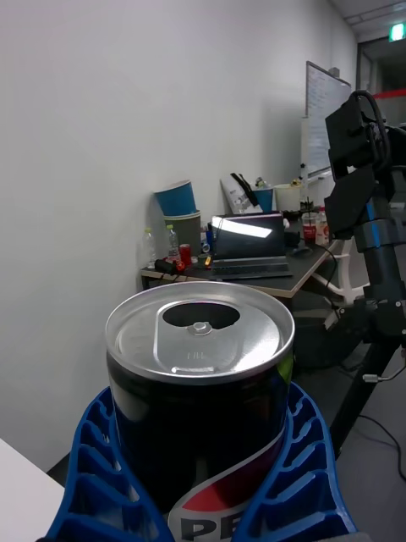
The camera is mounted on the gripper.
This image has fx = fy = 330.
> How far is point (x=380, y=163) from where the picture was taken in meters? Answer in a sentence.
The camera's distance to point (x=380, y=163) comes out to 0.34 meters.
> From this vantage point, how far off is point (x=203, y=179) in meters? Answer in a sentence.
The range from the camera to point (x=203, y=179) is 2.11 meters.
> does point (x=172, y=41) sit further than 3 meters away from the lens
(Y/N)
N.
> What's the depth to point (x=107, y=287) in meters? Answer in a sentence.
The range from the camera to point (x=107, y=287) is 1.55 meters.
